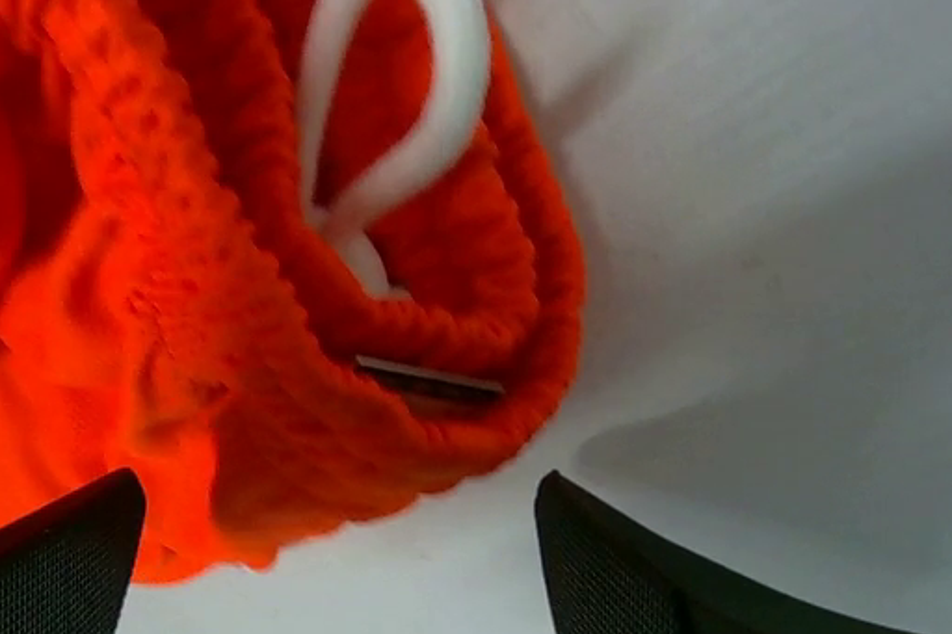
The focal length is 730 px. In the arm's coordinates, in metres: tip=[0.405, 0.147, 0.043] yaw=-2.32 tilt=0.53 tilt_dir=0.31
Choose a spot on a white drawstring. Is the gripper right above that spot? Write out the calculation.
White drawstring: pixel (396, 92)
Spot straight below the gripper: (337, 490)
Gap right in the picture ≈ 0.002 m
Gap up in the picture ≈ 0.073 m
Picture right, in the arm's axes = (cos(yaw), sin(yaw)) = (cos(-2.32), sin(-2.32)) = (-0.681, -0.732)
Picture up, in the arm's axes = (-sin(yaw), cos(yaw)) = (0.732, -0.681)
Move = gap right × picture right + gap up × picture up = 0.002 × (-0.681, -0.732) + 0.073 × (0.732, -0.681) = (0.052, -0.051) m
New position = tip + move = (0.405, 0.147) + (0.052, -0.051) = (0.457, 0.096) m
Length of the move = √(0.052² + (-0.051)²) = 0.073 m
Lined up (within 0.02 m)? 0.073 ≥ 0.02, so no
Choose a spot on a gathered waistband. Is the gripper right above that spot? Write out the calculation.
Gathered waistband: pixel (331, 417)
Spot straight below the gripper: (337, 490)
Gap right in the picture ≈ 0.010 m
Gap up in the picture ≈ 0.034 m
Picture right, in the arm's axes = (cos(yaw), sin(yaw)) = (cos(-2.32), sin(-2.32)) = (-0.681, -0.732)
Picture up, in the arm's axes = (-sin(yaw), cos(yaw)) = (0.732, -0.681)
Move = gap right × picture right + gap up × picture up = 0.010 × (-0.681, -0.732) + 0.034 × (0.732, -0.681) = (0.018, -0.030) m
New position = tip + move = (0.405, 0.147) + (0.018, -0.030) = (0.423, 0.117) m
Length of the move = √(0.018² + (-0.030)²) = 0.035 m
Lined up (within 0.02 m)? 0.035 ≥ 0.02, so no
